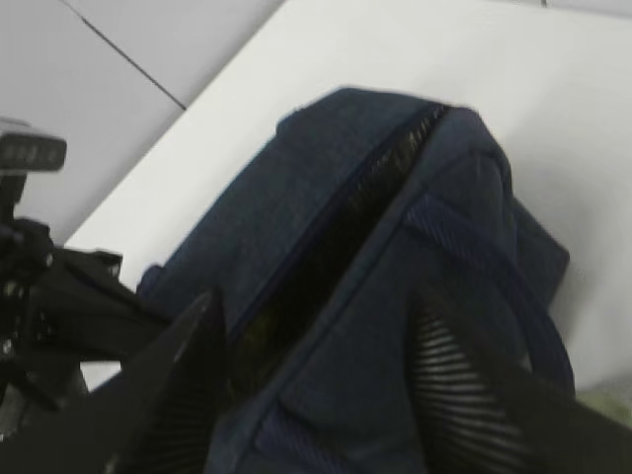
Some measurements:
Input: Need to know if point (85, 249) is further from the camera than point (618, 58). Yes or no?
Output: Yes
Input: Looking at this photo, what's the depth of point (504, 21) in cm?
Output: 48.7 cm
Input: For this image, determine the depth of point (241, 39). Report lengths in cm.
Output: 77.1 cm
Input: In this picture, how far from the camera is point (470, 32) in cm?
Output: 50.6 cm
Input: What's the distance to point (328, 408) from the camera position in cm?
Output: 19.0 cm
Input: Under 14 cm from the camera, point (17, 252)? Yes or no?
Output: No
